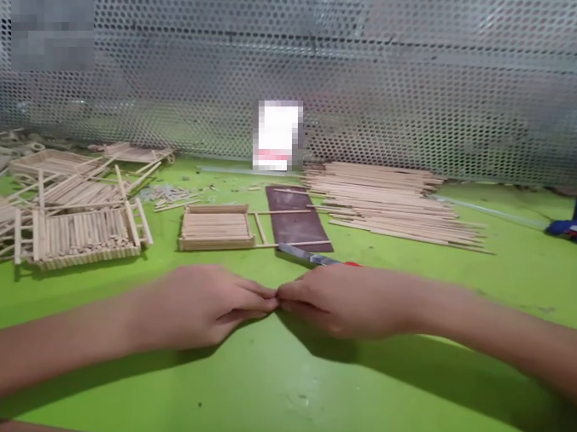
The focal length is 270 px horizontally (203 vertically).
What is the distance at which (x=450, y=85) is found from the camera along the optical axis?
0.50 metres

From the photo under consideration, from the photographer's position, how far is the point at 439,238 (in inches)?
16.79

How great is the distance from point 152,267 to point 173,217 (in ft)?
0.41

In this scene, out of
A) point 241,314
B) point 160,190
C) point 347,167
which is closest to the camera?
point 241,314

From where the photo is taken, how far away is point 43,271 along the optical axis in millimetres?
248

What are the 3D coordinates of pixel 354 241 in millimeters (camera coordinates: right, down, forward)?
(90, 49, 396)

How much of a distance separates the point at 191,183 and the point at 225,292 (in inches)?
13.85

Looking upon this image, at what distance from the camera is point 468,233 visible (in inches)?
17.91

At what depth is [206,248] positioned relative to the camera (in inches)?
12.70

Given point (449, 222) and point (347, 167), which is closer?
point (449, 222)

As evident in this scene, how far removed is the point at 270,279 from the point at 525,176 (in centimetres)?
66.3

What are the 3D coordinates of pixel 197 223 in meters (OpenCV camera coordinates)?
(-0.131, 0.014, 0.364)

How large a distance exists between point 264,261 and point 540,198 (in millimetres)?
635

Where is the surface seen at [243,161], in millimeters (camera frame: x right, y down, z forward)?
(-106, -162, 616)

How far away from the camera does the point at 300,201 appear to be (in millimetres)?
479

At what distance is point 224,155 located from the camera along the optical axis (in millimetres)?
607

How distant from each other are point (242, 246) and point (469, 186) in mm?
570

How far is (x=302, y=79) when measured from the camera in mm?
496

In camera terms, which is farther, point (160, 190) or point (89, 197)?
point (160, 190)

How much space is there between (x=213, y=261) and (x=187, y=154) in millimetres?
401

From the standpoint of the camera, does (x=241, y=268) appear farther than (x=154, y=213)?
No

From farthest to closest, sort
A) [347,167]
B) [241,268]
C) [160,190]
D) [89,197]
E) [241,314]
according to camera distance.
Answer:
[347,167], [160,190], [89,197], [241,268], [241,314]

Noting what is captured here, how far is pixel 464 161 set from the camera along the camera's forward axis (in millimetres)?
625
